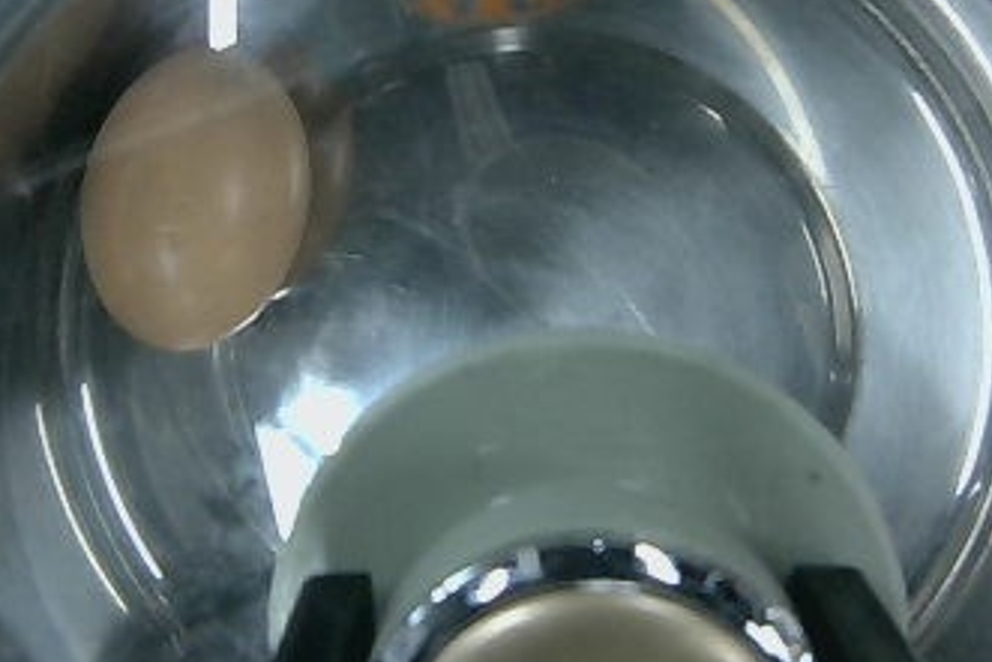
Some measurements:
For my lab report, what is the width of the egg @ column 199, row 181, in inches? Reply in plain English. The egg @ column 199, row 181 is roughly 1.4 in across.
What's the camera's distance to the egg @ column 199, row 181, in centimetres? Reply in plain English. From the viewpoint of this photo, the egg @ column 199, row 181 is 22.3 cm away.
